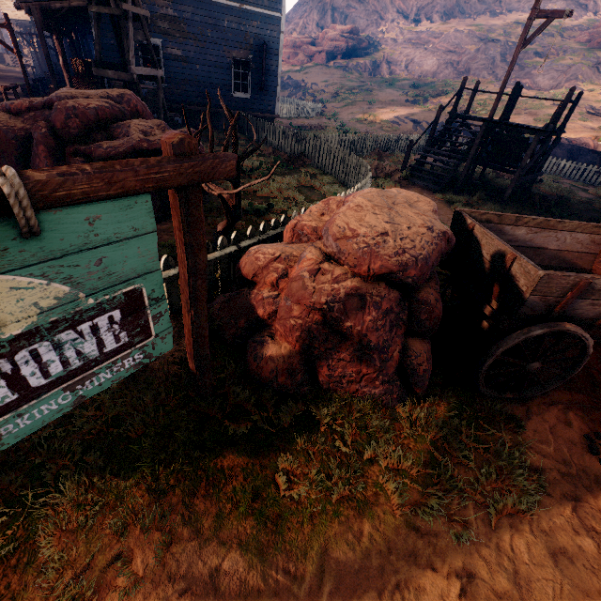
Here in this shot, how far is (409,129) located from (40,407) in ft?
104

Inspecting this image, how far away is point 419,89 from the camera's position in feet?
116

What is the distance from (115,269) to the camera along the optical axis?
160 centimetres

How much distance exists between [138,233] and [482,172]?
50.9 feet

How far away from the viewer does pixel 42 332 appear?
1.44 m

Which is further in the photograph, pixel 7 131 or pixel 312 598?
pixel 7 131

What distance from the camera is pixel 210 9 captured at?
42.8 feet

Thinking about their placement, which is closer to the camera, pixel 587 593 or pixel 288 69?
pixel 587 593

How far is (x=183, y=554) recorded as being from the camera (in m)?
2.05

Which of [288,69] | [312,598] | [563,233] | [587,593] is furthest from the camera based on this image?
[288,69]

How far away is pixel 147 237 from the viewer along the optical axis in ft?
5.45

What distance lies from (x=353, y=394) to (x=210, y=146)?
12.1ft

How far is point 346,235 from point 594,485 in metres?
3.34

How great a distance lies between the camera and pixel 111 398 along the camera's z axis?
2.74 metres

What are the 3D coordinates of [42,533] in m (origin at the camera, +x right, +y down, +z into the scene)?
(-1.72, 1.56, 2.01)

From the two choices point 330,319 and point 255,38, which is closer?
point 330,319

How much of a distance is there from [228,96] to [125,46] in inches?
286

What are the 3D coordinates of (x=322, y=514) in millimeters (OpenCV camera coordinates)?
(173, 1675, 2355)

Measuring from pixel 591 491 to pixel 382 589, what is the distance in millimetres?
2266

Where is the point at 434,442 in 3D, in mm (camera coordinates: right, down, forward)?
(1321, 1405, 2967)

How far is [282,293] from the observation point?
3.32m

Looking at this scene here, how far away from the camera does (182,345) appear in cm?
323

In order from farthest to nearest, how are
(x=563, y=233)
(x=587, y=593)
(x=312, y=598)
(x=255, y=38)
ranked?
(x=255, y=38) > (x=563, y=233) > (x=587, y=593) > (x=312, y=598)
